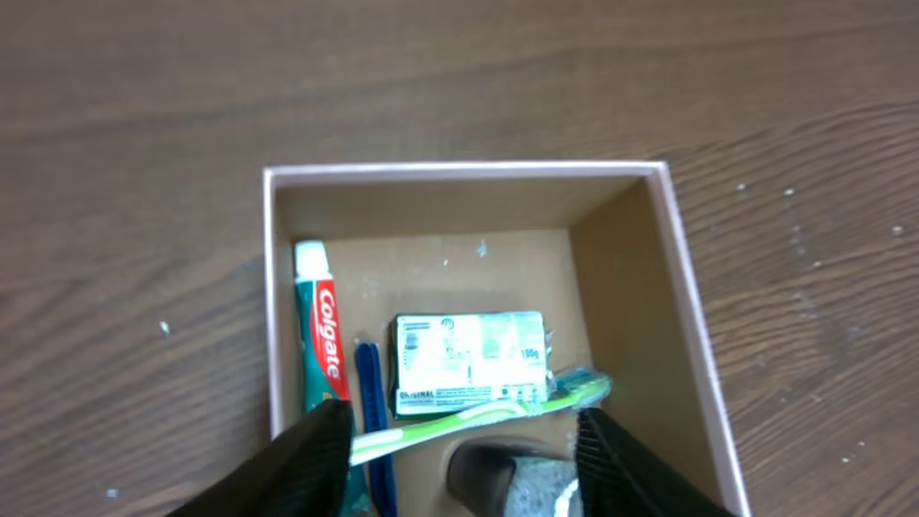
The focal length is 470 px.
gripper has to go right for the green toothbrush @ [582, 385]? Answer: yes
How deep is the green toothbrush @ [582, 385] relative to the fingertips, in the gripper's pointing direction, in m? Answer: 0.145 m
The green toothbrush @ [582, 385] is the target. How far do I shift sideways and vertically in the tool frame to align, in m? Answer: 0.072 m to the right; 0.116 m down
